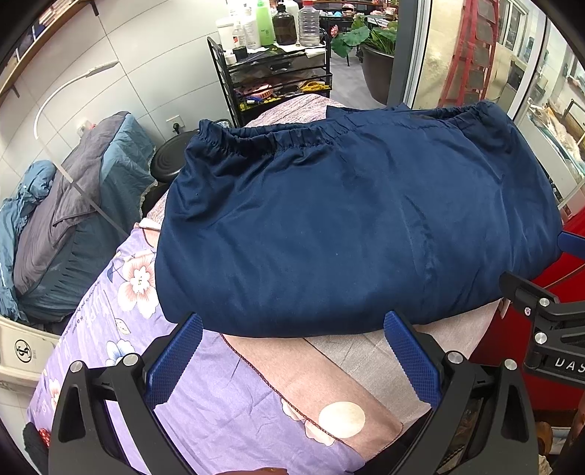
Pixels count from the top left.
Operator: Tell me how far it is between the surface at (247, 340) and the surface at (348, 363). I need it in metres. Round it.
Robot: 0.13 metres
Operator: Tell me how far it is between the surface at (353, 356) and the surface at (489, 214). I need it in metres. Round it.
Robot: 0.23 metres
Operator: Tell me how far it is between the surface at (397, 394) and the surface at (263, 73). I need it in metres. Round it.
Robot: 0.64 metres
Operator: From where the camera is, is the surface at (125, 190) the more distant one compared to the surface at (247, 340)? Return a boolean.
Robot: true
